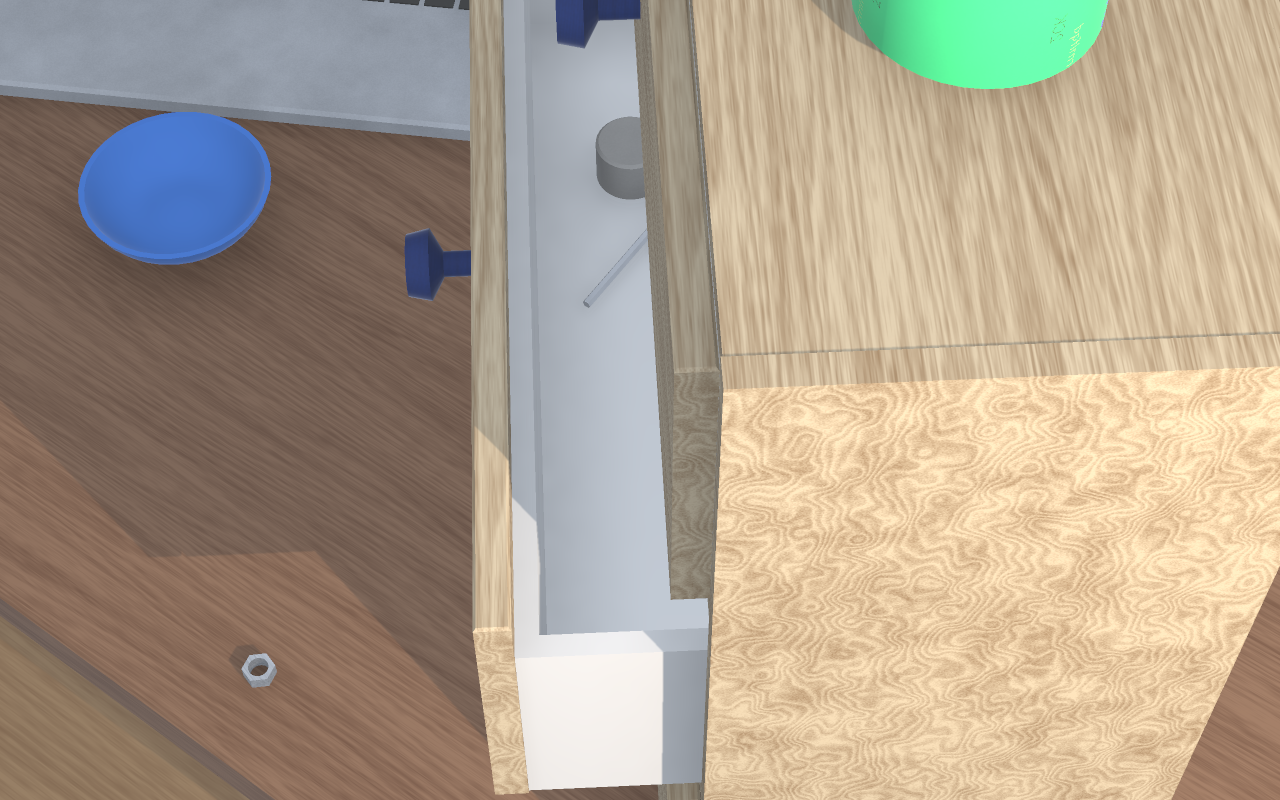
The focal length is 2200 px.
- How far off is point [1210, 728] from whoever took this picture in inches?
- 37.8 inches
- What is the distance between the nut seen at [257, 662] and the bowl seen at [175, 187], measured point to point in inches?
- 11.1 inches
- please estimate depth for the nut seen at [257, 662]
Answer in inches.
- 38.5 inches
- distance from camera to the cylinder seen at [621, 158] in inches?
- 36.3 inches
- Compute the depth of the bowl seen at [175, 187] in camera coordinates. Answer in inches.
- 44.5 inches
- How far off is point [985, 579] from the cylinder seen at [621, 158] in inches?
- 13.3 inches
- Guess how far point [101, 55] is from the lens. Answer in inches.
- 46.2 inches
